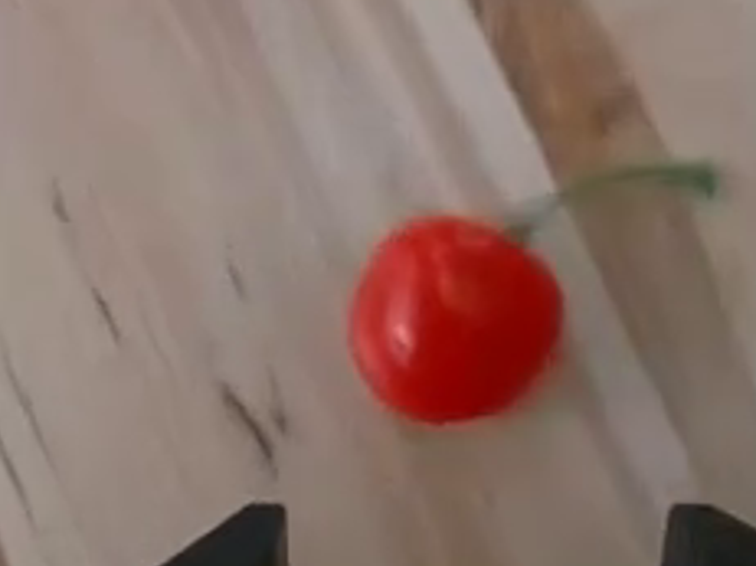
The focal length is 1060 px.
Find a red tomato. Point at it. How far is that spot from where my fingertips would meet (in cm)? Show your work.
Where the fingertips would meet: pixel (498, 562), depth ≈ 11.0 cm
Red tomato: pixel (453, 312), depth ≈ 12.5 cm
Ahead = object depth − fingertip depth = 12.5 − 11.0 = 1.5 cm
Right of the fingertips ≈ -0.4 cm
Down from the fingertips ≈ -2.7 cm
Total distance = √(ahead² + right² + down²) = √(1.5² + (-0.4)² + (-2.7)²) = 3.1 cm
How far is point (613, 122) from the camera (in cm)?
14.3
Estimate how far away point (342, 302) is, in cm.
14.1
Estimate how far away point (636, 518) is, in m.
0.14
